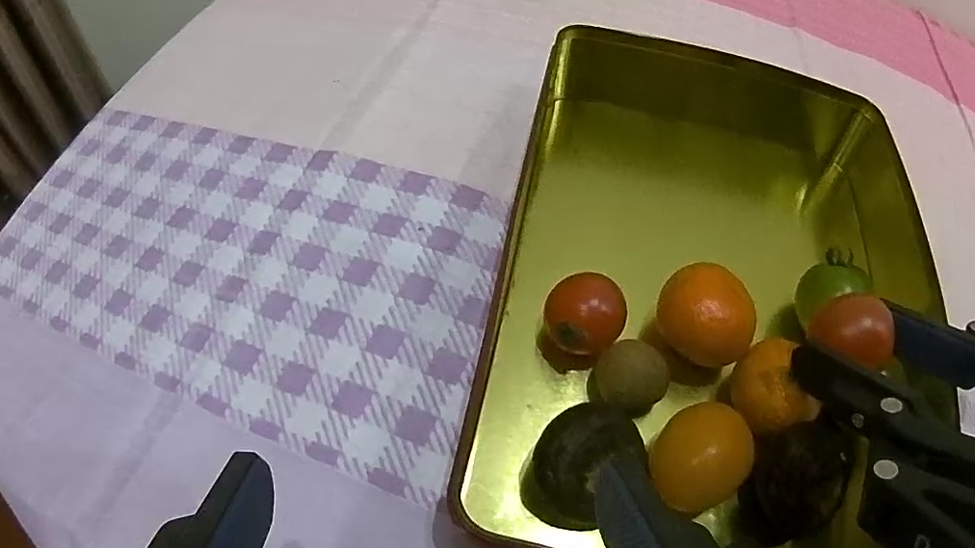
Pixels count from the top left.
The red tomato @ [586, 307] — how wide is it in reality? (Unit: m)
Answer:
about 0.031 meters
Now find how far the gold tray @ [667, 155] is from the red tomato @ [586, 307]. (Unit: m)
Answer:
about 0.119 meters
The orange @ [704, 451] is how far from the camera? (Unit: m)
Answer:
about 0.171 meters
